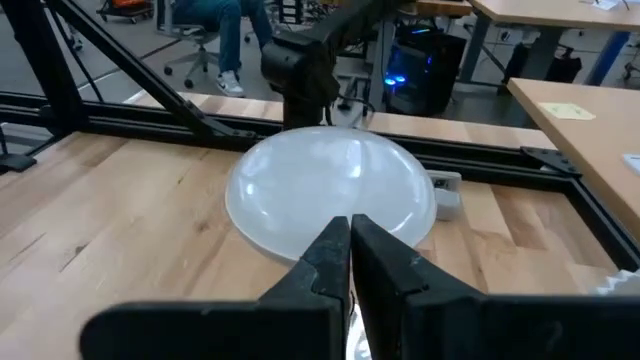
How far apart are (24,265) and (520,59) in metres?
2.66

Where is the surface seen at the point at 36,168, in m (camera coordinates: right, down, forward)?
(-0.359, -0.013, 0.407)

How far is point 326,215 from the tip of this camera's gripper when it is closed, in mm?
21

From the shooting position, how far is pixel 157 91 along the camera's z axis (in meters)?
0.43

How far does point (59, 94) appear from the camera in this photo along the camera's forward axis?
1.495 feet

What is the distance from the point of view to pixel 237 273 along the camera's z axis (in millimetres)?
300

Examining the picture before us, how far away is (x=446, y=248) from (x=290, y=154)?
25.1cm

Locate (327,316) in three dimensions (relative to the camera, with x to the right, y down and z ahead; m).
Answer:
(0.001, 0.014, 0.034)

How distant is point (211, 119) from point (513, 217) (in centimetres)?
40.9

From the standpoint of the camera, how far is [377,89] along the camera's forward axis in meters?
1.86

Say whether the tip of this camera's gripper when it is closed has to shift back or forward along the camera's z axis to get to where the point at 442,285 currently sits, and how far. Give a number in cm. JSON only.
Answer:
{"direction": "back", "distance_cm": 4.8}

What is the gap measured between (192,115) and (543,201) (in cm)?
47.0

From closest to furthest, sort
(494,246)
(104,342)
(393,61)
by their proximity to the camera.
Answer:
(104,342), (494,246), (393,61)

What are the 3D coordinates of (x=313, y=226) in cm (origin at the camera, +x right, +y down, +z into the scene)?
(-0.3, 1.8, 12.5)

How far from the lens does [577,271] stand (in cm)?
31.9

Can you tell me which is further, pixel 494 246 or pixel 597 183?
pixel 597 183

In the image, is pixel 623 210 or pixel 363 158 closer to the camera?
pixel 363 158

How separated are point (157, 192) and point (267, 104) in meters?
0.28

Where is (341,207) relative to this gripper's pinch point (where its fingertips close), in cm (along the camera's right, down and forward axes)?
(-0.2, -0.7, 2.1)

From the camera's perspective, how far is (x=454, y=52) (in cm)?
196.5

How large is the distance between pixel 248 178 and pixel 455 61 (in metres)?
2.20

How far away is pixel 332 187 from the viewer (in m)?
0.14

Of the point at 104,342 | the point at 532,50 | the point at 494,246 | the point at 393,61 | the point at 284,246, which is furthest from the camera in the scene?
the point at 393,61

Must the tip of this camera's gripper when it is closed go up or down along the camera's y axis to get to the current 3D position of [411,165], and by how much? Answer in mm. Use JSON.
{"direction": "up", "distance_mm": 25}

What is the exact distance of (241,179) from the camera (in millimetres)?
139

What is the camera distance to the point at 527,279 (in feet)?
1.01

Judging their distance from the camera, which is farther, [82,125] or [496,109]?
[496,109]
